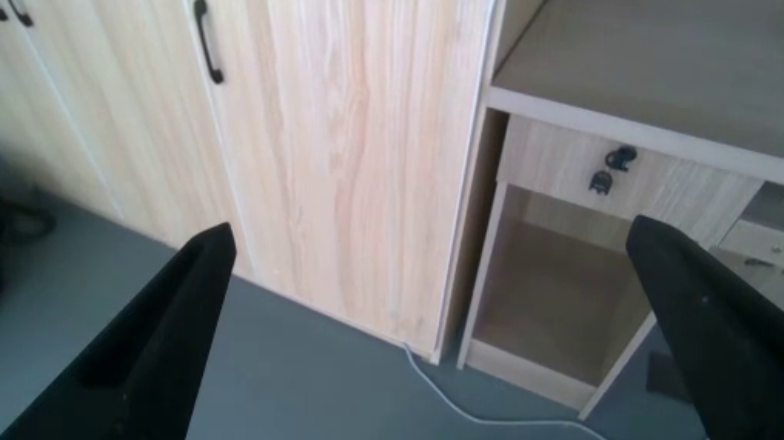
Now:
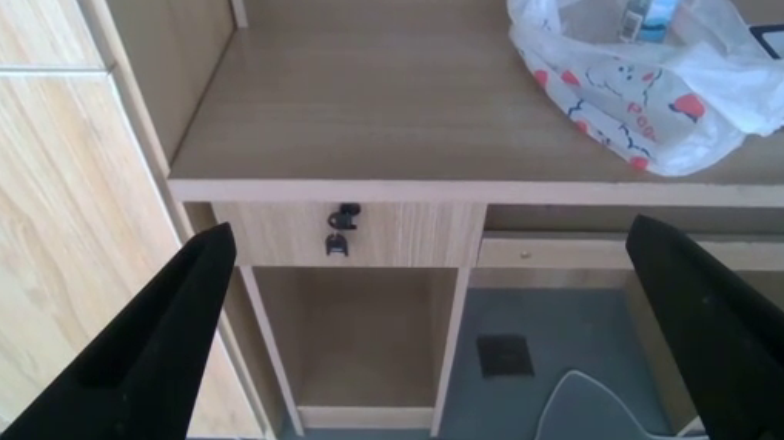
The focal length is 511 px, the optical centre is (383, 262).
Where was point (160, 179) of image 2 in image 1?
[483, 85]
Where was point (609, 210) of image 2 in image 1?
out of view
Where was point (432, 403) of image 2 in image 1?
[596, 383]
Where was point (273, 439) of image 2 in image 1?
[436, 361]
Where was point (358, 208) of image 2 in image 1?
[634, 155]
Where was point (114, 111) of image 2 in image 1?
[482, 19]
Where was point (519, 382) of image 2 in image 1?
[681, 408]
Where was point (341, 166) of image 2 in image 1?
[636, 113]
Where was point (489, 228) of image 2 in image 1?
[748, 212]
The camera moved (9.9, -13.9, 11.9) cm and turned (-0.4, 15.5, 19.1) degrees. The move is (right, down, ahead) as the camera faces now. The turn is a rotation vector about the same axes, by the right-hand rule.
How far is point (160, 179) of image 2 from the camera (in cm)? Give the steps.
Same point in image 1: (483, 85)
Lens distortion: small
Corrected for the turn = (483, 85) rotated by (0.4, -15.5, -19.1) degrees = (282, 81)
Parallax in x = 282 − 160 = 122 px
Pixels from centre = 282 − 383 = -101 px
Depth = (focal length × move right − pixels from centre × move ahead) / parallax = (511 × 9.9 − (-101) × 11.9) / 122 = (5058.9 − (-1201.9)) / 122 = 6260.8 / 122 = 51.3 cm
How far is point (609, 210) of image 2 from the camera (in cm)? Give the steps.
Same point in image 1: out of view, so can't triangulate
Estimated depth ≈ 60.8 cm
